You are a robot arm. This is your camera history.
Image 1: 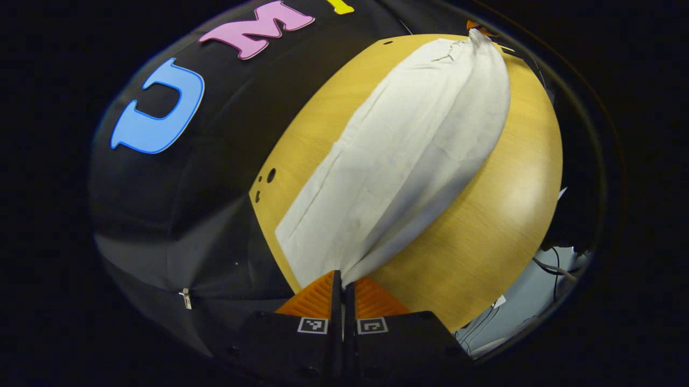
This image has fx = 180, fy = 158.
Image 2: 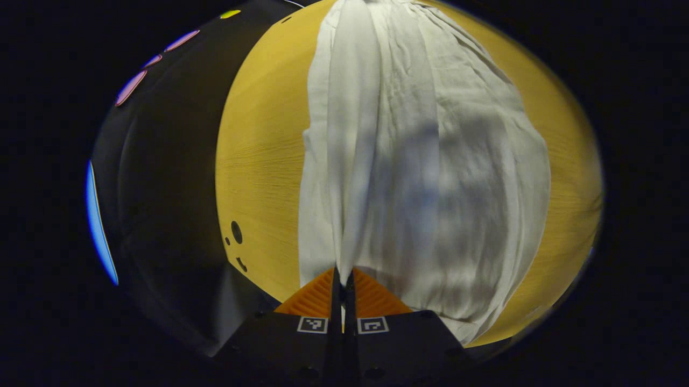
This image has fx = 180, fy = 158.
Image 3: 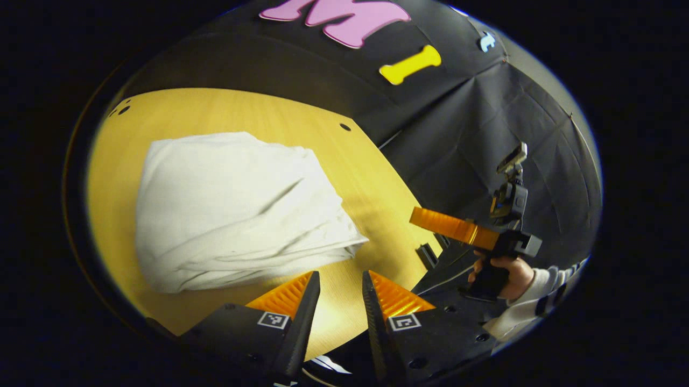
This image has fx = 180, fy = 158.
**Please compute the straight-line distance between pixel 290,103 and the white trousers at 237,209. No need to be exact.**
49 cm

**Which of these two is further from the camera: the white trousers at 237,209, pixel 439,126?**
pixel 439,126

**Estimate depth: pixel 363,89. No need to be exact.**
51 cm

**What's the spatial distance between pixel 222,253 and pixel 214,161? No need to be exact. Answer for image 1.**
38 cm

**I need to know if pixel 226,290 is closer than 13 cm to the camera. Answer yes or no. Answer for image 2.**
no

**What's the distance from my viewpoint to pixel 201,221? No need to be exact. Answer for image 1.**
46 cm

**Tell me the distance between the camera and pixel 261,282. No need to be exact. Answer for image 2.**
28 cm

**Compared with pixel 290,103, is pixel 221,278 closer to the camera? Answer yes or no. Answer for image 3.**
yes

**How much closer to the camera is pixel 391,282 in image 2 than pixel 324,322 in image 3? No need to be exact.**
3 cm

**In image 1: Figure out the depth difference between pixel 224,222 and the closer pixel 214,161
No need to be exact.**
11 cm

